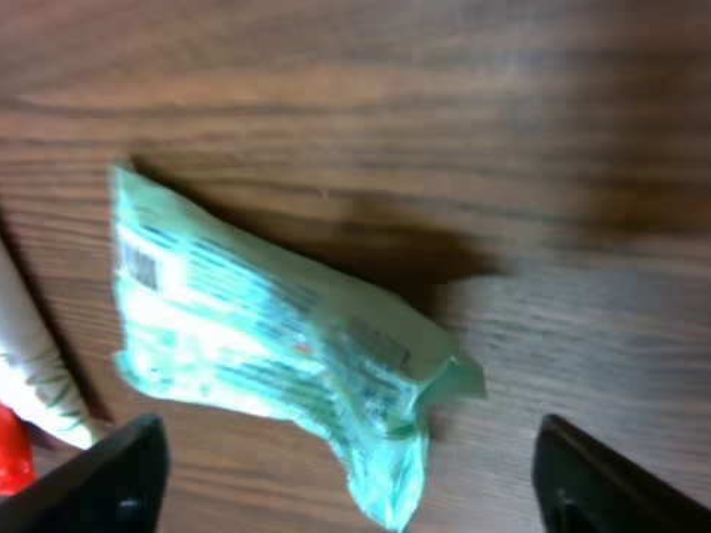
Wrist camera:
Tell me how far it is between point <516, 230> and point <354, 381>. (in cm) I'd say 5.5 centimetres.
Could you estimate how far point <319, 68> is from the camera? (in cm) The depth is 12.0 centimetres.
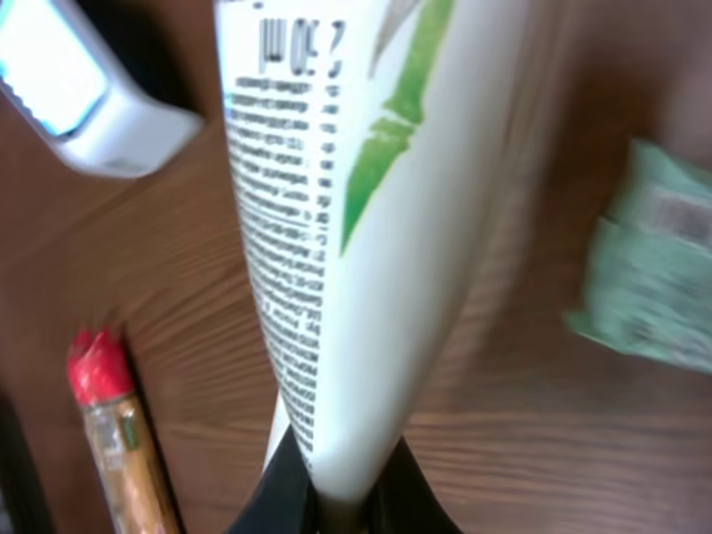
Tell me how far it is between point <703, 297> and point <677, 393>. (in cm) I'd say 6.0 centimetres.
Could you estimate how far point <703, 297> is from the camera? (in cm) The depth is 17.7 centimetres.
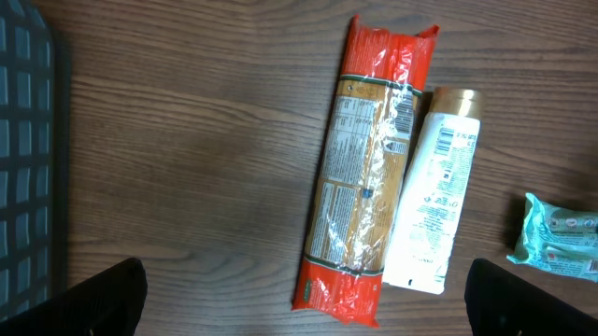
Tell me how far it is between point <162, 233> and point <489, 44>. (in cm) I'd say 40.1 centimetres.
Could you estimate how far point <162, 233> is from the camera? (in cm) The depth is 32.0 centimetres.
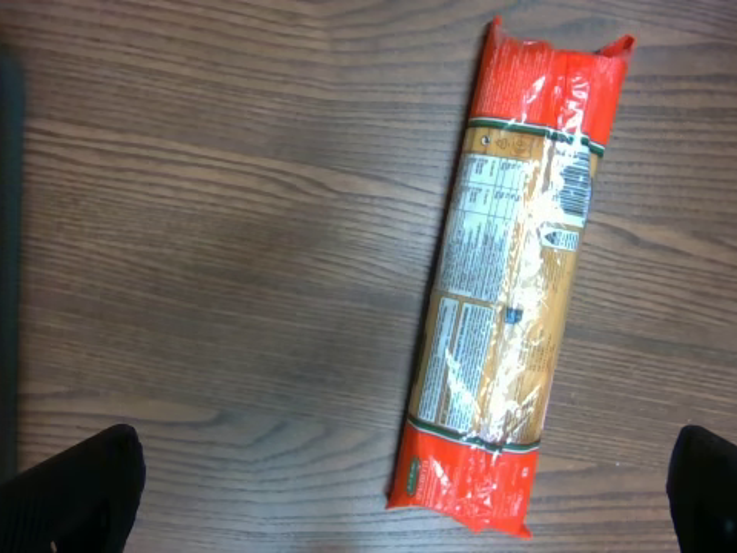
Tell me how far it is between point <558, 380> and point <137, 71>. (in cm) I'd say 32.7 centimetres.
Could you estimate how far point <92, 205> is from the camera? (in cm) The depth is 31.6 centimetres.
